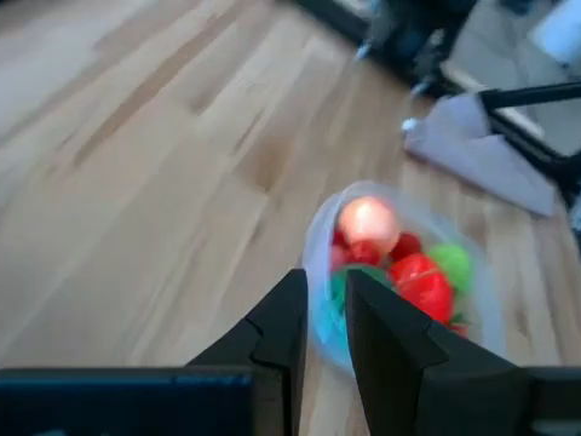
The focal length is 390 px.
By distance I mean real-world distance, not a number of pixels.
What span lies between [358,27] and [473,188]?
30.9cm

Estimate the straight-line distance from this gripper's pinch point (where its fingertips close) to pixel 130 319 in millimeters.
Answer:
177

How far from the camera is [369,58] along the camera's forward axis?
60.5 cm

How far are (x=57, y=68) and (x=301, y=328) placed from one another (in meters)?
0.342

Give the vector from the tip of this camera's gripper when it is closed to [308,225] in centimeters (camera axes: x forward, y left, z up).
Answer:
(24.0, -0.4, 1.3)

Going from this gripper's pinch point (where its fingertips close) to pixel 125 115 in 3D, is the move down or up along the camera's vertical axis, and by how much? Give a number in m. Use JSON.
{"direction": "up", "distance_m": 0.105}

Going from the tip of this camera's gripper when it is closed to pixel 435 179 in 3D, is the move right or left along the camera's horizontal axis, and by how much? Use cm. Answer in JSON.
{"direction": "right", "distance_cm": 17.1}

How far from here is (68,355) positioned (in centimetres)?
21.7

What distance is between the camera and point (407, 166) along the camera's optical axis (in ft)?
1.579

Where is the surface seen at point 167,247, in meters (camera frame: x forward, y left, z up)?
(0.278, 0.087, -0.021)

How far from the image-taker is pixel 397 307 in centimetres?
8.1

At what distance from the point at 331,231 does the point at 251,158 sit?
0.376 feet

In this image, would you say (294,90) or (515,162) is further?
(515,162)

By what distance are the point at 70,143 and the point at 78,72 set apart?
0.081 m

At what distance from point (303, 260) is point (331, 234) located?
4.0cm

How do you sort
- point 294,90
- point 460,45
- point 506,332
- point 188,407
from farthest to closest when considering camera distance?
1. point 460,45
2. point 294,90
3. point 506,332
4. point 188,407

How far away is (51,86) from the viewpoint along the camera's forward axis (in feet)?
1.013

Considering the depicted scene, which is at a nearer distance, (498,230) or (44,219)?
(44,219)

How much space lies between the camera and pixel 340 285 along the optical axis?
27.1 cm

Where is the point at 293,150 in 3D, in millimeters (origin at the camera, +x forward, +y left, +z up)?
(400, -3, 68)

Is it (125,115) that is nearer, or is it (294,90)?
(125,115)

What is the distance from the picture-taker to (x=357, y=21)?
2.057ft

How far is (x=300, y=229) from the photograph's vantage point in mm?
344

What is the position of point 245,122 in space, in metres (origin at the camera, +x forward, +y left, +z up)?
(0.390, 0.045, 0.094)

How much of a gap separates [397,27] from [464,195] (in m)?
0.285

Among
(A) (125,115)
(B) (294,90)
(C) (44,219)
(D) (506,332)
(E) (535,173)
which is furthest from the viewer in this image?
(E) (535,173)

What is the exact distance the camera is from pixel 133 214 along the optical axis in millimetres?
280
